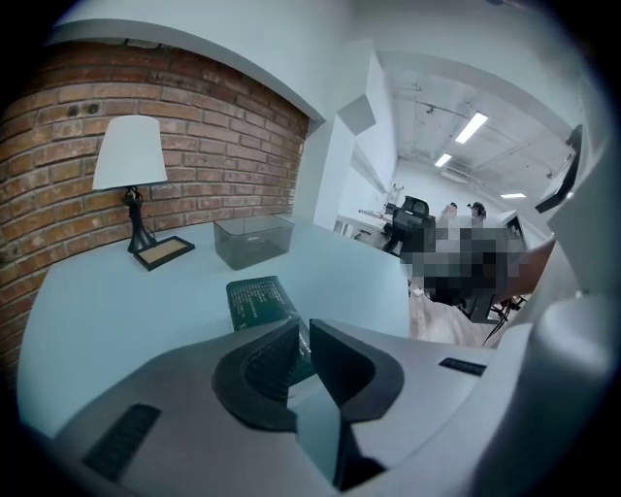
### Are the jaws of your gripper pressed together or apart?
Slightly apart

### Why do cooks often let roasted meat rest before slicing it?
Resting helps the meat hold on to its juices when it is cut.

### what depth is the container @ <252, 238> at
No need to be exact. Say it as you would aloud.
Thirty-four centimetres

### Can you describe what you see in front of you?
A gripper reaches over a pale blue table holding a dark green item with light printing, a see-through bin and a lamp, with a brick wall on the left and a bright white room on the right.

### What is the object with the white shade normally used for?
It is used to light up a room or desk.

